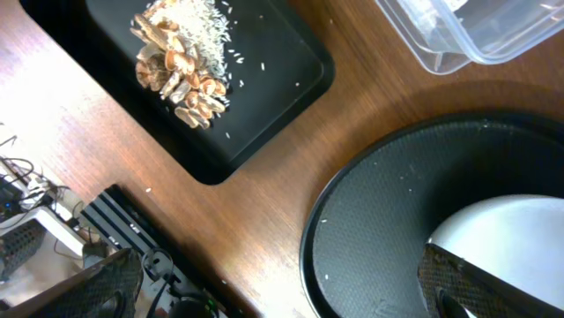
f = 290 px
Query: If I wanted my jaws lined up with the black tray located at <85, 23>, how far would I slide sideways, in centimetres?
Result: Estimate: 21.5 cm to the left.
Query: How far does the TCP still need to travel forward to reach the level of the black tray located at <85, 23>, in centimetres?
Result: Estimated 27.0 cm.
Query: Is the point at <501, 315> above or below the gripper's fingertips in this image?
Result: The point at <501, 315> appears below the gripper's fingertips in the image.
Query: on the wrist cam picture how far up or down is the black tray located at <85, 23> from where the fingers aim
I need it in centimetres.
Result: Move 7.0 cm up.
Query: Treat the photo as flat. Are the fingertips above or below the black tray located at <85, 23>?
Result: The fingertips appear below the black tray located at <85, 23> in the photo.
